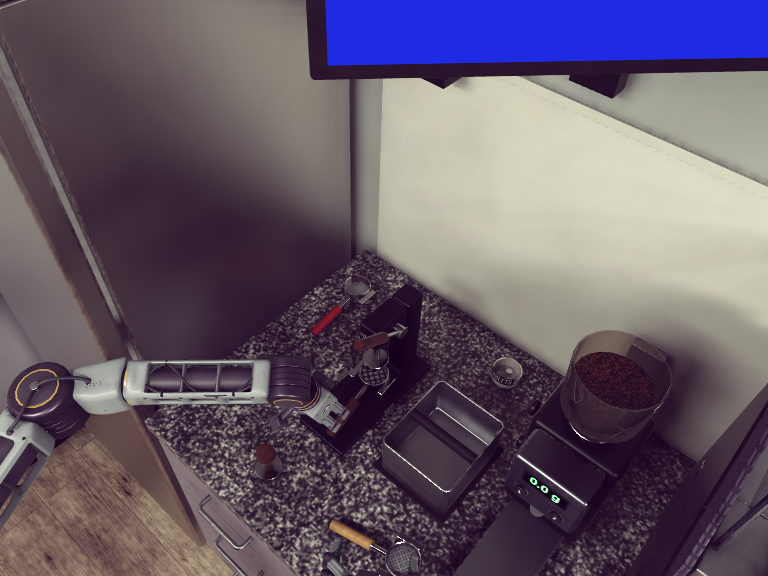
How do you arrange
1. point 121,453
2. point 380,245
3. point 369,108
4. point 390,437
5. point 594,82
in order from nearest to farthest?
1. point 594,82
2. point 390,437
3. point 369,108
4. point 380,245
5. point 121,453

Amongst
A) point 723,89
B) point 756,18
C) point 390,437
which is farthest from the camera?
point 390,437

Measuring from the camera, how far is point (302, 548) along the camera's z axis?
1259mm

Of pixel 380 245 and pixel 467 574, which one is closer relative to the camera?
pixel 467 574

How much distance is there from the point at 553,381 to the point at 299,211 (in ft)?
2.37

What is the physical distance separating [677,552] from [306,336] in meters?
0.97

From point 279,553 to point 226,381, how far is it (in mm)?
403

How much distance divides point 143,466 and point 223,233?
0.88 m

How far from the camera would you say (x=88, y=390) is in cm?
105.9

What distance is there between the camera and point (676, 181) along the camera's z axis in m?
1.06

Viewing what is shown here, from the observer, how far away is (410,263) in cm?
170.5

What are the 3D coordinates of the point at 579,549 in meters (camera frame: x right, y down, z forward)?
(0.384, 0.513, 1.275)

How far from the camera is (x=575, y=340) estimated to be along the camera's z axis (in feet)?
4.74

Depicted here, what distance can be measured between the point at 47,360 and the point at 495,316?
136.7 cm

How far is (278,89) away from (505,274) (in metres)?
0.64

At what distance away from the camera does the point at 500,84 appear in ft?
3.90

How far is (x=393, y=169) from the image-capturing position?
5.030ft

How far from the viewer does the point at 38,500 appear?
2.22 m

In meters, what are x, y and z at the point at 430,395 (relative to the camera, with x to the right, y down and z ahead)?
(0.100, 0.230, 1.392)

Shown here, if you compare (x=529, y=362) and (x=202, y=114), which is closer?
(x=202, y=114)

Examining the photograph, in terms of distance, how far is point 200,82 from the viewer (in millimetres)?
1121

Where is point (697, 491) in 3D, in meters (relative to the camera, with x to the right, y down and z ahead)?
(0.488, 0.317, 1.010)
